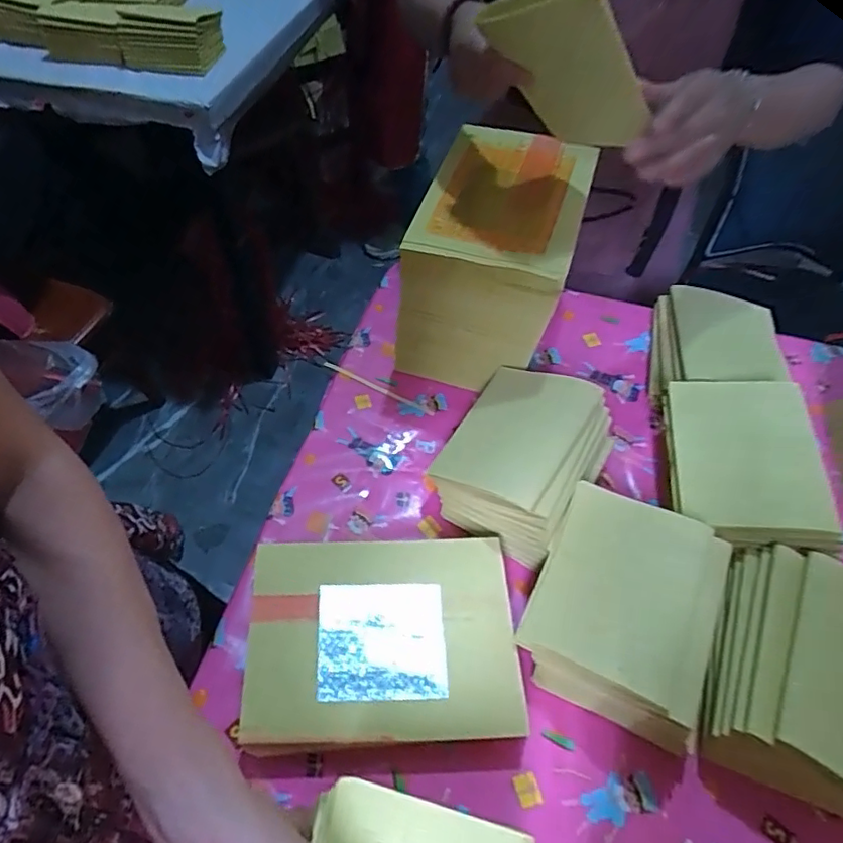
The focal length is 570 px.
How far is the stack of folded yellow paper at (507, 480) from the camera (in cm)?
59.1
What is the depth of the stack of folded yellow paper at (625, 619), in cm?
50.3
